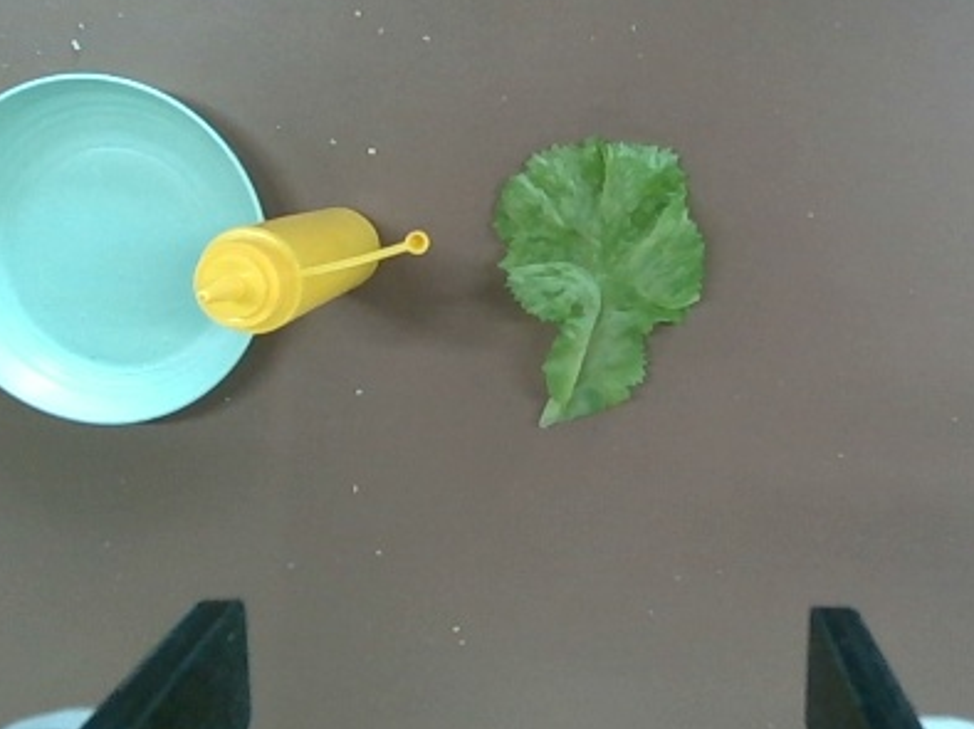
Viewed in portrait after a clockwise quarter-turn, does the yellow squeeze bottle at column 278, row 270 lie toward the top or bottom?
Options: top | bottom
top
To move the green lettuce leaf at column 597, row 228 onto the spot of the yellow squeeze bottle at column 278, row 270 by the shortest path, which way does it go in the image, left or right?
Options: right | left
left
